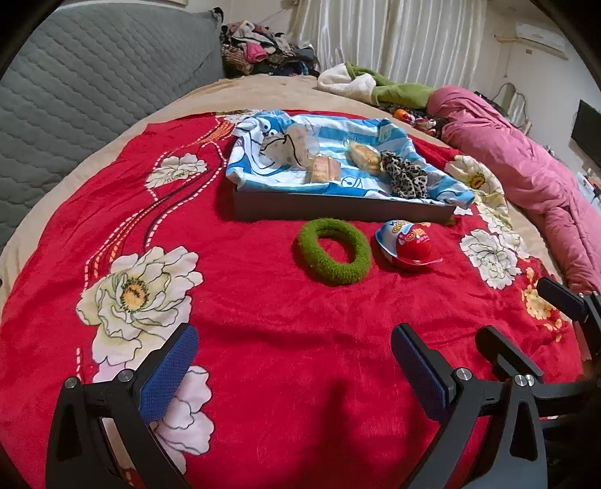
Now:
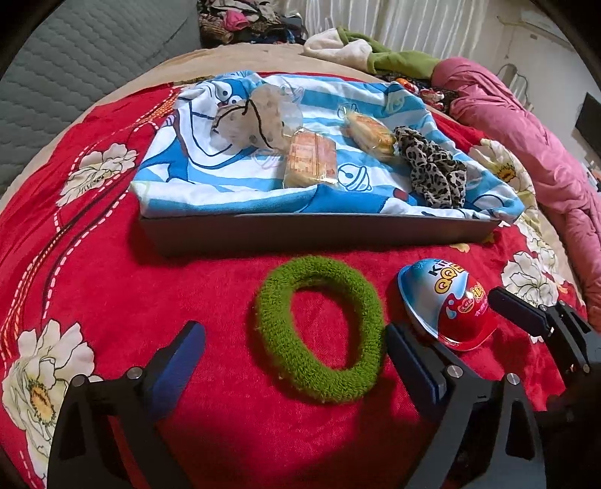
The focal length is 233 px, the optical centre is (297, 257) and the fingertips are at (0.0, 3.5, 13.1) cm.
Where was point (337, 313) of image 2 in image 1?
[341, 248]
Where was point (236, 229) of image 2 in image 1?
[288, 201]
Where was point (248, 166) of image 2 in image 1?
[287, 176]
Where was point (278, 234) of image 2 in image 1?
[309, 206]
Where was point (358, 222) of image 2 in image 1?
[352, 201]
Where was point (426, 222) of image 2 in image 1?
[393, 204]
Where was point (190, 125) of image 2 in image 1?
[250, 147]
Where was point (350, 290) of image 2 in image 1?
[348, 233]
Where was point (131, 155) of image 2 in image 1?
[201, 163]
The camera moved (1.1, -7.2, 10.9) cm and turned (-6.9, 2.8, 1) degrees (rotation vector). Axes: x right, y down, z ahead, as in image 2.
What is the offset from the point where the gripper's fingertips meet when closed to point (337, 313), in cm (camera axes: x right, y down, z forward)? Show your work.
Same point in image 1: (341, 248)
Lens distortion: small
Corrected for the turn = (341, 248) rotated by (6.9, -2.8, -1) degrees = (329, 219)
Shift in y = 219 - 313 = -94 px
Pixels from centre = 219 - 257 = -38 px
Depth = (focal length · move down - pixels from centre · move ahead) / shift = (233 · (-7.2) - (-38) · 10.9) / (-94) = (-1677.6 - (-414.2)) / (-94) = -1263.4 / (-94) = 13.4 cm
Right of the camera = (x - centre x) · depth / focal length = (337 - 297) · 13.4 / 233 = 2.3 cm
Down from the camera = (y - centre y) · depth / focal length = (313 - 257) · 13.4 / 233 = 3.2 cm
From the fingertips = (right, down, depth) - fingertips = (2.3, 3.2, 13.4) - (0.0, 3.5, 13.1) = (2.3, -0.3, 0.3) cm
Between the fingers? maybe
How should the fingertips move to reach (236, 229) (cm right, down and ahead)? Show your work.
Same point in image 1: (288, 201)
Lens distortion: small
Corrected for the turn = (288, 201) rotated by (6.9, -2.8, -1) degrees = (275, 170)
Shift in y = 170 - 229 = -59 px
Pixels from centre = 170 - 257 = -87 px
Depth = (focal length · move down - pixels from centre · move ahead) / shift = (233 · (-7.2) - (-87) · 10.9) / (-59) = (-1677.6 - (-948.3)) / (-59) = -729.3 / (-59) = 12.4 cm
Right of the camera = (x - centre x) · depth / focal length = (236 - 297) · 12.4 / 233 = -3.2 cm
Down from the camera = (y - centre y) · depth / focal length = (229 - 257) · 12.4 / 233 = -1.5 cm
From the fingertips = (right, down, depth) - fingertips = (-3.2, -1.5, 12.4) - (0.0, 3.5, 13.1) = (-3.2, -5.0, -0.7) cm
Between the fingers? no
